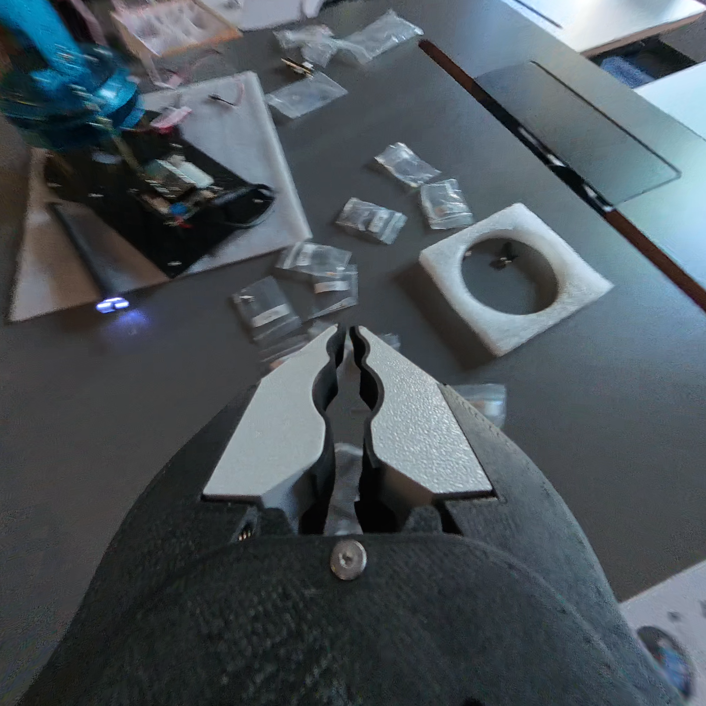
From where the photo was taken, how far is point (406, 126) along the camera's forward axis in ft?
1.181

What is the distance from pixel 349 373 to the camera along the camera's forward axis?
0.797 ft

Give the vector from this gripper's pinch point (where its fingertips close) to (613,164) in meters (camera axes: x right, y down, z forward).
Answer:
(0.287, -0.193, 0.171)

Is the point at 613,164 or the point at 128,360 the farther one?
the point at 613,164

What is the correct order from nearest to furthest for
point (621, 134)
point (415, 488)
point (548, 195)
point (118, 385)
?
point (415, 488)
point (118, 385)
point (548, 195)
point (621, 134)

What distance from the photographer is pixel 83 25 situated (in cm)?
25.8

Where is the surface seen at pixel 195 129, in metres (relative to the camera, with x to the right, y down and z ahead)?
(-0.193, -0.275, 0.364)

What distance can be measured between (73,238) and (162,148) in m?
0.147

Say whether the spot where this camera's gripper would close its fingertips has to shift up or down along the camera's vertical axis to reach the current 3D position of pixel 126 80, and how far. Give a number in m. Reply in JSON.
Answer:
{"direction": "up", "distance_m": 0.254}

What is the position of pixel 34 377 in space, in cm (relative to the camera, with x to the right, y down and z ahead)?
(-27.0, 2.1, 25.1)

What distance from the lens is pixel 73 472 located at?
0.221 m

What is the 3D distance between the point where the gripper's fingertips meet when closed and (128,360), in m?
0.217

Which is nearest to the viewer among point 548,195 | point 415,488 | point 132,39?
point 415,488

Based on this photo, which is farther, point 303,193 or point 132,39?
point 132,39

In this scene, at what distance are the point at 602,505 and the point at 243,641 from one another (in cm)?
25.4

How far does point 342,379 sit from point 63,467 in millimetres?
220

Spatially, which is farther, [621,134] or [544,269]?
[621,134]

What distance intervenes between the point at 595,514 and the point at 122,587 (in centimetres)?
26.3

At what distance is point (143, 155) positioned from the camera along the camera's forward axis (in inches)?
13.30

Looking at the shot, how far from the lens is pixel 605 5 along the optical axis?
1.177 m

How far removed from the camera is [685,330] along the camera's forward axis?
248 mm

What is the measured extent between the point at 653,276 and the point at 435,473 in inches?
13.29

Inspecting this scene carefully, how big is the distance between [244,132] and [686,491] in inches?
21.10

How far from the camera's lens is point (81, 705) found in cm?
3.7

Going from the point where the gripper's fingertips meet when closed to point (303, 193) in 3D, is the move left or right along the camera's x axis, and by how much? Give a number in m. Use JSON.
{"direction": "left", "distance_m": 0.052}

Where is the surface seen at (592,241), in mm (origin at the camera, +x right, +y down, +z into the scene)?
(231, -108, 286)

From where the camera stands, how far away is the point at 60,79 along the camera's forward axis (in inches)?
10.50
